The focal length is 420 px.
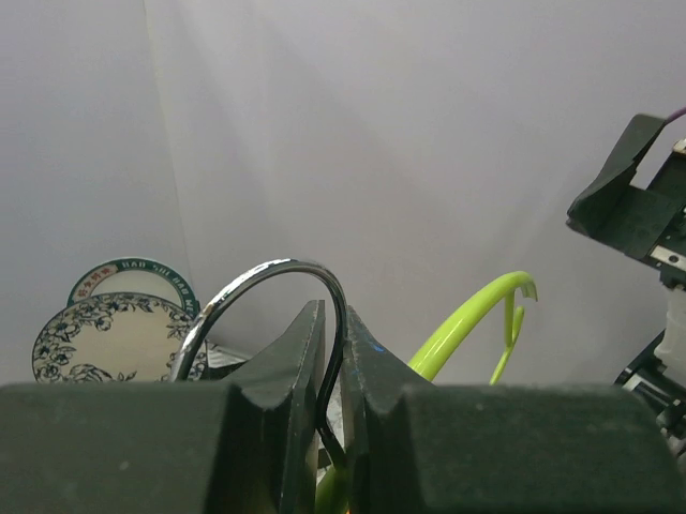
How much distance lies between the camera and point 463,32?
1.805 ft

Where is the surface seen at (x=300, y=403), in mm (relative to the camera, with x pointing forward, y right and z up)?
(77, -6, -26)

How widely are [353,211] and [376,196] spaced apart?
0.056 meters

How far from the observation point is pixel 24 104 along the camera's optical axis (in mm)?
600

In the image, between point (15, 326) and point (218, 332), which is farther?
point (218, 332)

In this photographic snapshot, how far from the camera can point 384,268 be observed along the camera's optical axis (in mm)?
783

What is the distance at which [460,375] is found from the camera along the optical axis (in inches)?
33.08

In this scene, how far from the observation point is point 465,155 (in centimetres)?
62.5

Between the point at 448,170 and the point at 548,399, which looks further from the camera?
the point at 448,170

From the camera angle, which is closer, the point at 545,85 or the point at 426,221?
the point at 545,85

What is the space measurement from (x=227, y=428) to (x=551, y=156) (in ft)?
2.121

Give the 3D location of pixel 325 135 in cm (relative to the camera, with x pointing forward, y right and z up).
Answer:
(70.0, -1.5, 20.9)

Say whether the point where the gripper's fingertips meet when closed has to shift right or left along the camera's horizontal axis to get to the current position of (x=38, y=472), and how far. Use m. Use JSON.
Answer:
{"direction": "left", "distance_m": 0.020}

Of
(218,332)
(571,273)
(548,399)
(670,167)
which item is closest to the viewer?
(548,399)

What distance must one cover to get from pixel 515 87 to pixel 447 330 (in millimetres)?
507

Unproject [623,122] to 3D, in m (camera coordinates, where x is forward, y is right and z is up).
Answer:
(0.530, 0.369, 0.177)

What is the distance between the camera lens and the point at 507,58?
0.545 m

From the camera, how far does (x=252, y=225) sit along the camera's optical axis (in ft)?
2.831

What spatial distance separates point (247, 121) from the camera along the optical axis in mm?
747

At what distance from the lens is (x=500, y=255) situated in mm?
680

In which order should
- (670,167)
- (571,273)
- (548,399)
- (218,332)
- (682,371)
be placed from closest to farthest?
(548,399) < (670,167) < (682,371) < (571,273) < (218,332)

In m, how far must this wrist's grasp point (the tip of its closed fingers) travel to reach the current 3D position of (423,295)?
0.651

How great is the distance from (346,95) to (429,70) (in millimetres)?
132

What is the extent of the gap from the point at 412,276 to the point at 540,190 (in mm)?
262

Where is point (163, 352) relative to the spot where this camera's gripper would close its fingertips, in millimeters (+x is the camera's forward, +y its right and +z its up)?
(450, -244, -114)

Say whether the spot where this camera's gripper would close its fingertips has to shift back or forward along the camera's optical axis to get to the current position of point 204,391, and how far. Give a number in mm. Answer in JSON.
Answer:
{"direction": "back", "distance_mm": 115}

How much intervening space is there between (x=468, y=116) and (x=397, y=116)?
10.5cm
